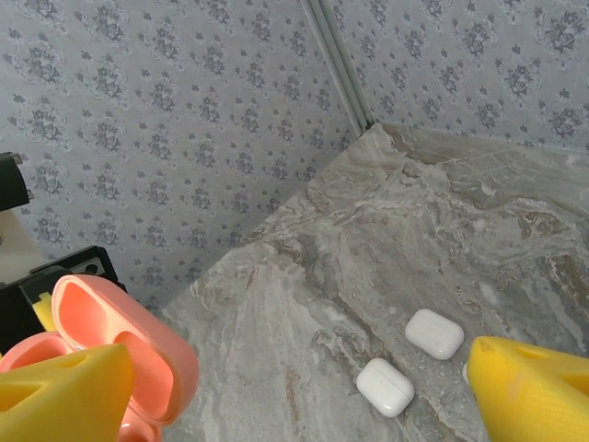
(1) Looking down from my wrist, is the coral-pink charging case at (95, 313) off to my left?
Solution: yes
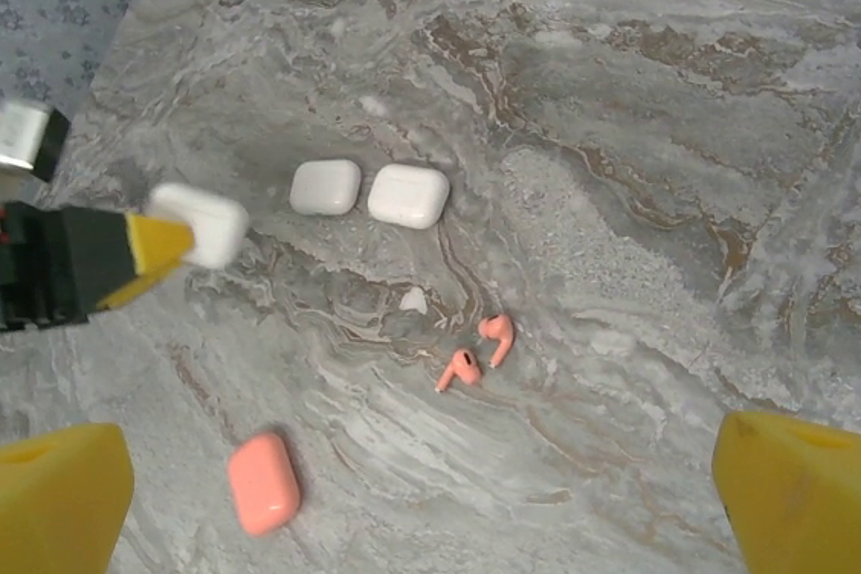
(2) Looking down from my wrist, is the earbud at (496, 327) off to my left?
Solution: no
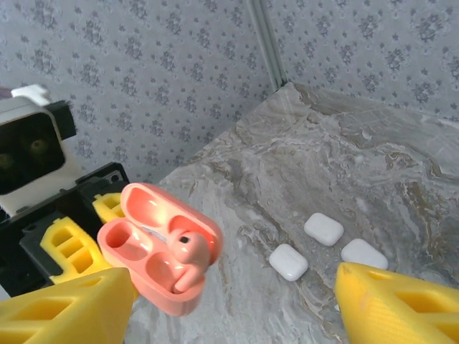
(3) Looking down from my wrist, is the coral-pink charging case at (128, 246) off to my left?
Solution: yes
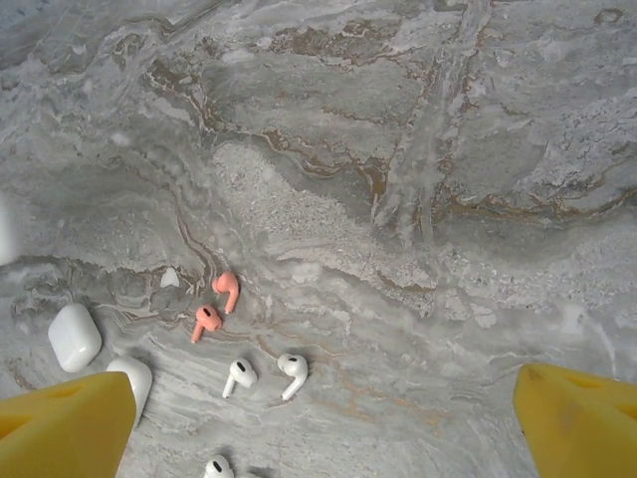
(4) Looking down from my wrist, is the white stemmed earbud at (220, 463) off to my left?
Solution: yes
